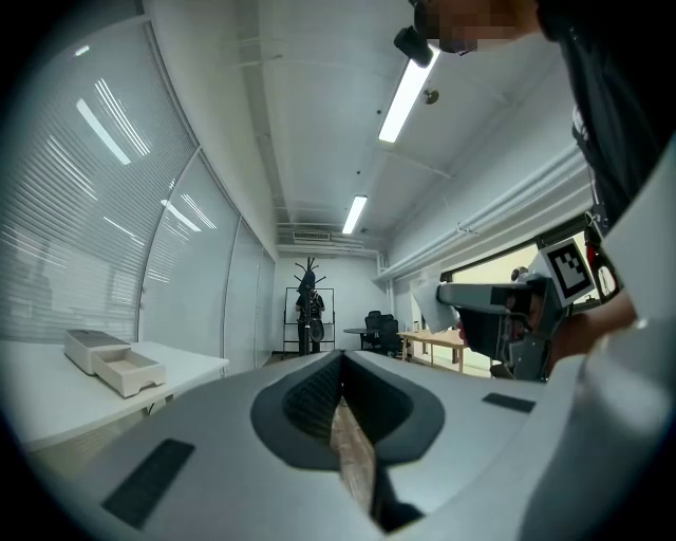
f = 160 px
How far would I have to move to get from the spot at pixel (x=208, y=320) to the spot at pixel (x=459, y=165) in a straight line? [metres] 3.77 metres.
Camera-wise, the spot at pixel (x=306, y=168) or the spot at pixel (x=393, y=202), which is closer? The spot at pixel (x=306, y=168).
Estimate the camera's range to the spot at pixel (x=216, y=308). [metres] 1.37 metres.
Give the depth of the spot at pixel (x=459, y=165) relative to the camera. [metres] 1.82 metres.
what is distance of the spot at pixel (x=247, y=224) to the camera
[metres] 2.08 metres.
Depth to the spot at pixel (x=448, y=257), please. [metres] 2.32 metres.
